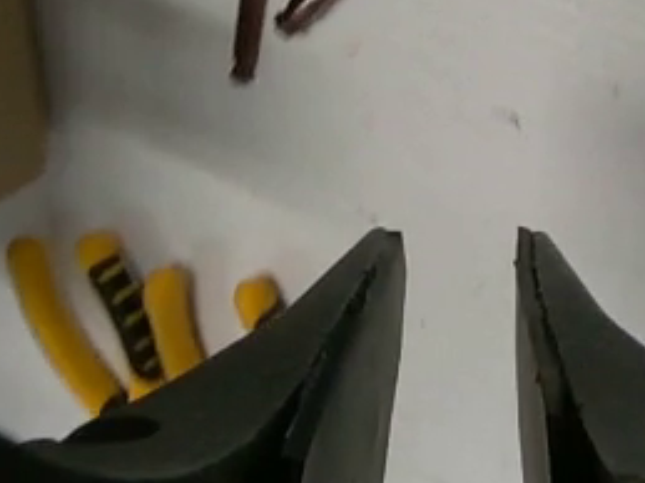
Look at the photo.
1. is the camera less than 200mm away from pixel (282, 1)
no
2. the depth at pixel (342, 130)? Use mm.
285
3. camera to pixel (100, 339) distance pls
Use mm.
408
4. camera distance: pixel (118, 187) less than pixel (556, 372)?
no
